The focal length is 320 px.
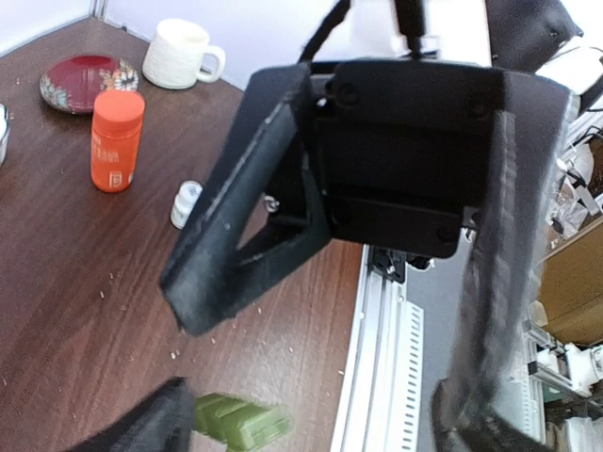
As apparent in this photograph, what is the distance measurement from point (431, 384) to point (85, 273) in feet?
1.49

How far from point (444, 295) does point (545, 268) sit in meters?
2.61

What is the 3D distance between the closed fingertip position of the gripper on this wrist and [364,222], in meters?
0.07

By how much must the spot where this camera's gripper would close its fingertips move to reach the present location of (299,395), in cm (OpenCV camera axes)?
(-1.3, 11.6, 21.2)

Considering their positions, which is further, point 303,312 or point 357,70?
point 303,312

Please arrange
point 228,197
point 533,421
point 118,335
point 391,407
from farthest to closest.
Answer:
1. point 533,421
2. point 391,407
3. point 118,335
4. point 228,197

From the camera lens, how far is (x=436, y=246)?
0.351 ft

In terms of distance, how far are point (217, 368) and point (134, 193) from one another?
21.7 centimetres

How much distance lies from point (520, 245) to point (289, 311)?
33.1 cm

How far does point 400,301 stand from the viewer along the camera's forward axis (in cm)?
45.8

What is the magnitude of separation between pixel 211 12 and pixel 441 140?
62.3 cm

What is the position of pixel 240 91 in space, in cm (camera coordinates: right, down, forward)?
(-13.0, -26.9, 54.5)

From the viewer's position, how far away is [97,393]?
0.681 feet

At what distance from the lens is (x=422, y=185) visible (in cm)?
10.2

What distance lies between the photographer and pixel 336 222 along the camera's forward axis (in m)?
0.12

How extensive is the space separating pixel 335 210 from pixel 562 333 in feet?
9.38

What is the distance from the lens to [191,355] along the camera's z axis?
27.3cm

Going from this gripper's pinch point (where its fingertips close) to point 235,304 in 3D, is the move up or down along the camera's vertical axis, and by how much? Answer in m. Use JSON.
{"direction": "up", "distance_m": 0.037}

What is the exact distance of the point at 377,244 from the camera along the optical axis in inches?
4.67

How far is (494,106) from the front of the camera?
7.3 cm

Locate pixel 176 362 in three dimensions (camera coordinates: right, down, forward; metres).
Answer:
(-0.124, 0.118, 0.262)

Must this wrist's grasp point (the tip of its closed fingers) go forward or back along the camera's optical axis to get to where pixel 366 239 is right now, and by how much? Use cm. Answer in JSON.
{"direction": "forward", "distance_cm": 2.7}

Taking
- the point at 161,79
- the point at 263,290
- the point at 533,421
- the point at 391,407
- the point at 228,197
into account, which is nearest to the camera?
the point at 228,197

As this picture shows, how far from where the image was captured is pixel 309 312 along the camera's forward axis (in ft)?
1.22

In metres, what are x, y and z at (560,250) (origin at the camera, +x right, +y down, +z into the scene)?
(2.241, 0.132, 2.240)

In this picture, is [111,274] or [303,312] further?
[303,312]

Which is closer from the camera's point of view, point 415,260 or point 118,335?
point 118,335
